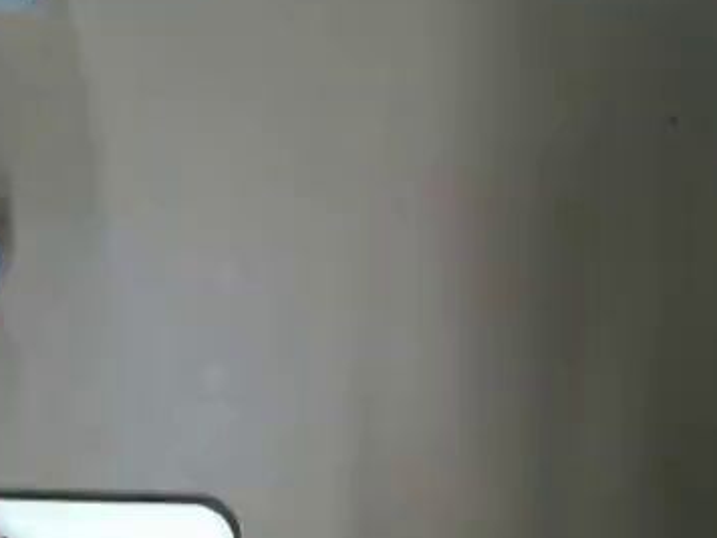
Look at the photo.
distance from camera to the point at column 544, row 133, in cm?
about 58.1 centimetres
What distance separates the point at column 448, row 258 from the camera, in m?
about 0.590 metres
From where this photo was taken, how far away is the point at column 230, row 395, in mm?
about 599 millimetres
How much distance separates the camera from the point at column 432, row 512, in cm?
about 60.9 centimetres
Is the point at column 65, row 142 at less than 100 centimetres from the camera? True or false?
true
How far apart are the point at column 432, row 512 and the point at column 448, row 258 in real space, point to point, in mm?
about 201 millimetres
